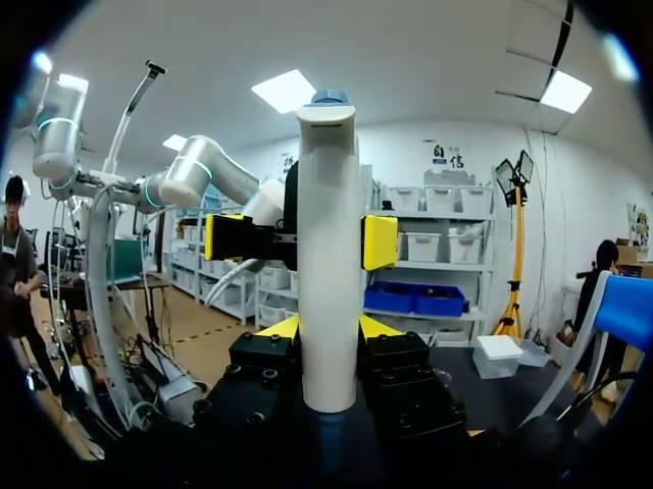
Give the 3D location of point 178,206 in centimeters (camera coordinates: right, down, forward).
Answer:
(-41.1, -8.5, 46.9)

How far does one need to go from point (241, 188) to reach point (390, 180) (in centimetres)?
203.3

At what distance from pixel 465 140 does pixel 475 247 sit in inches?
53.75

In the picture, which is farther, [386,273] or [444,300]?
[386,273]

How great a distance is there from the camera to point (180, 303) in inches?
102.98

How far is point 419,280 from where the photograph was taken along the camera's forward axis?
212.3cm

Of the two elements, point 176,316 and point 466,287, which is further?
point 176,316

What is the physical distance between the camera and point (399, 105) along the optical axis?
6.585ft

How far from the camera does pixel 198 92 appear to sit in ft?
5.61

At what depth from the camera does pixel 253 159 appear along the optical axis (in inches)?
127.18

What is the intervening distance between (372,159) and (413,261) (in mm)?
1347

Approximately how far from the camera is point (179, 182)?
410mm

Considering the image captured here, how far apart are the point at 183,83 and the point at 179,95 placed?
266 mm

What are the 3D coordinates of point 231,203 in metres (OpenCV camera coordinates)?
(-1.321, -0.460, 2.617)

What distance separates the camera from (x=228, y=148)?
10.993 feet

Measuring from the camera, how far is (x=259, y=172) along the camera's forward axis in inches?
123.14

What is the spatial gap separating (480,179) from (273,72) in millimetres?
2410

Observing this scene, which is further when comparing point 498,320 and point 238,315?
point 238,315

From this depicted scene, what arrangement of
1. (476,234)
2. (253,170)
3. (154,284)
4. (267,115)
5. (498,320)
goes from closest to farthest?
(154,284)
(476,234)
(498,320)
(267,115)
(253,170)

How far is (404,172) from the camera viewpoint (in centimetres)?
224.0

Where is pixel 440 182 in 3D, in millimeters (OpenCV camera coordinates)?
(1184, -596, 2066)

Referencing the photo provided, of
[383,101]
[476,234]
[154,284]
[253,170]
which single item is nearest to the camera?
[154,284]

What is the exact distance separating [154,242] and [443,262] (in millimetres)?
6427
